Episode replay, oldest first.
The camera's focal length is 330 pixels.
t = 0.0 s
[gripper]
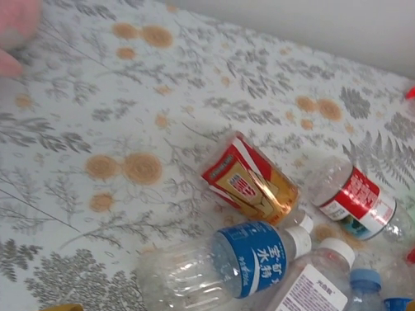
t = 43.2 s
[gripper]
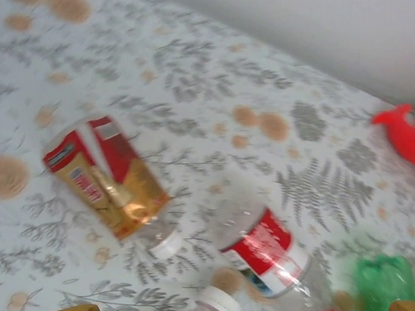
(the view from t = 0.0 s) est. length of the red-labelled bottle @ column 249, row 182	11.3 cm.
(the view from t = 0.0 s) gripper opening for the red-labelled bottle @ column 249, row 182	5.8 cm.
